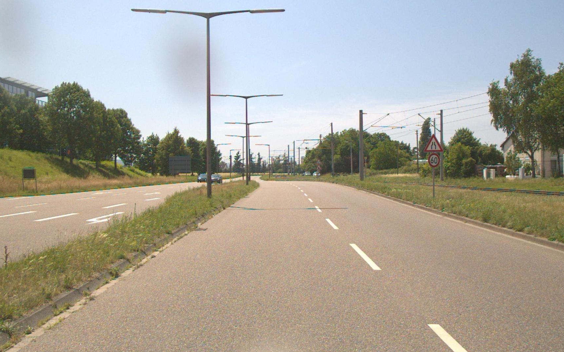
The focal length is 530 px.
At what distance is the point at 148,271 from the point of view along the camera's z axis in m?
8.06

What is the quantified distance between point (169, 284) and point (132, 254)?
92.2 inches

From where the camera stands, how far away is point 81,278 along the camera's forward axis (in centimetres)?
699

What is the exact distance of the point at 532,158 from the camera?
5342 centimetres

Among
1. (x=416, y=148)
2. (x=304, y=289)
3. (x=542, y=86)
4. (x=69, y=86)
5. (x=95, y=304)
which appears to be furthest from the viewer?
(x=69, y=86)

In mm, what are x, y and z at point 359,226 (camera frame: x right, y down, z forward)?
(2096, 1311, 14329)

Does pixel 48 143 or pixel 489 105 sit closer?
pixel 489 105

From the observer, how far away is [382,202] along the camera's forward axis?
23.9 metres

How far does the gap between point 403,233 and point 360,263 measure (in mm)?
4344

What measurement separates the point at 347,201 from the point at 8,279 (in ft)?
63.0

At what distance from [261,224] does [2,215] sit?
9.53 metres

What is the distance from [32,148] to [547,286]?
7635cm

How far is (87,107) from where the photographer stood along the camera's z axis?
227 ft

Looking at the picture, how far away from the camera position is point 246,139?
53791mm

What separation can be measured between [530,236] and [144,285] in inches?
346

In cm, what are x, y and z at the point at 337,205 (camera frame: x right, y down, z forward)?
(235, 119, 2249)

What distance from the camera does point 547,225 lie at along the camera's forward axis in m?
11.8

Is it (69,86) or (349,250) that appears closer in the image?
(349,250)

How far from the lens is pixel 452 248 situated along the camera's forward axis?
10435 millimetres

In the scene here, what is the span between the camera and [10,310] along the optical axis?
5179 millimetres

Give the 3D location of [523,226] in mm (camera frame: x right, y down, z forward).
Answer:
(5722, 1147, 12558)

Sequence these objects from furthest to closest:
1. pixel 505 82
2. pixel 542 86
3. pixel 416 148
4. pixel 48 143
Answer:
1. pixel 48 143
2. pixel 505 82
3. pixel 542 86
4. pixel 416 148

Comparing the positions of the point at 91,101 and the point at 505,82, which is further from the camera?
the point at 91,101
